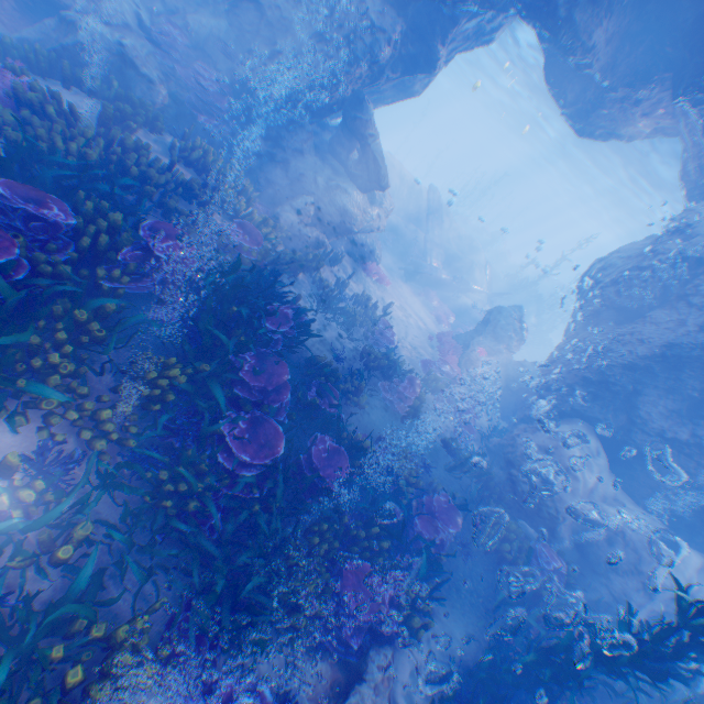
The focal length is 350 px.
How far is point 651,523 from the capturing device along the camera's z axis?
982 centimetres

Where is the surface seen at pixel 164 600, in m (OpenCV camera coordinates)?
(-2.46, 3.26, 4.62)

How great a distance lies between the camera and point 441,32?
11.4 m

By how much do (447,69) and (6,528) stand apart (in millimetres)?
62668

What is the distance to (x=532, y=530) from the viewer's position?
35.5 ft

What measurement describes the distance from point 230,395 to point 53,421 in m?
2.55

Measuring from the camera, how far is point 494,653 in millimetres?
6801

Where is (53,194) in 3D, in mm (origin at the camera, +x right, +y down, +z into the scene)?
(-4779, -2526, 5633)

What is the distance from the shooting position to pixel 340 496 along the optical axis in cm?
741

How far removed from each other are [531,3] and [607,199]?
116 ft

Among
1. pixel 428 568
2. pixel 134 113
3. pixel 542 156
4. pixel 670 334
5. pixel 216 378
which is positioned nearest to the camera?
pixel 216 378

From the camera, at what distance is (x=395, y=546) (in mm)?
8109

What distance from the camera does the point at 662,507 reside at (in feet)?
34.7

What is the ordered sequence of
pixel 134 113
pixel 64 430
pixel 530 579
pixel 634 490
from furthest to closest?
1. pixel 634 490
2. pixel 134 113
3. pixel 530 579
4. pixel 64 430

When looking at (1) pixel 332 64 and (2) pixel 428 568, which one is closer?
(2) pixel 428 568

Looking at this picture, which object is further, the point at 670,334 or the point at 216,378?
the point at 670,334

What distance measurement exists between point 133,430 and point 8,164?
4.38 m

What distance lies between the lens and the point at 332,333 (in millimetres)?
11836

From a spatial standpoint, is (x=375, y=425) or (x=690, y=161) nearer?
(x=375, y=425)

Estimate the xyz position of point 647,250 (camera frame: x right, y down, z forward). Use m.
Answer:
(10.32, -3.55, 12.30)

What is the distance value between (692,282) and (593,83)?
22.3ft

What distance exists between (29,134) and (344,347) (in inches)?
340

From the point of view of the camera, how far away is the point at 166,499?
519 centimetres
